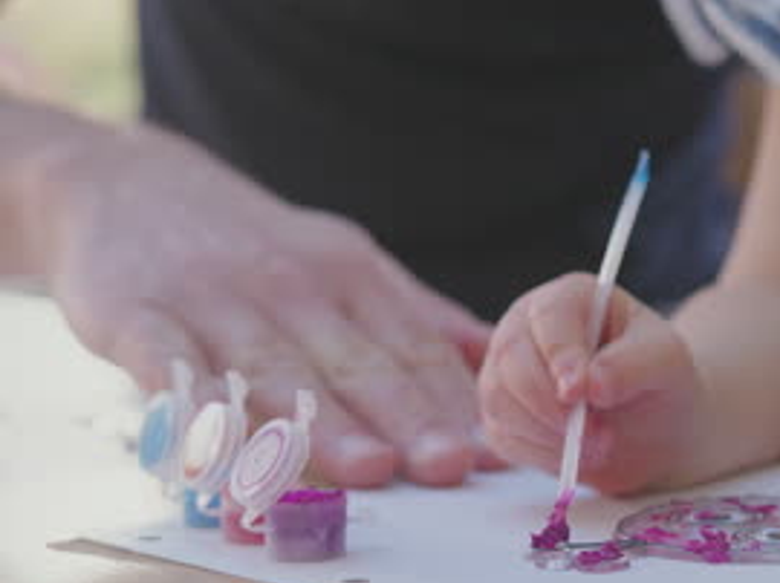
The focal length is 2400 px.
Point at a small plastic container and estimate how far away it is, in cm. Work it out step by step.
Location: (212, 454)
Opposite edges: (192, 526), (235, 373)
Size in pixels = √((235 − 192)² + (526 − 373)²) = 159 px
Actual size ≈ 5.3 cm
Distance = focal length × actual size ÷ size in pixels = 2400 × 5.3 ÷ 159 = 80.0 cm
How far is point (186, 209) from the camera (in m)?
1.025
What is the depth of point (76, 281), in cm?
98.0
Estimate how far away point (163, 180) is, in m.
1.045
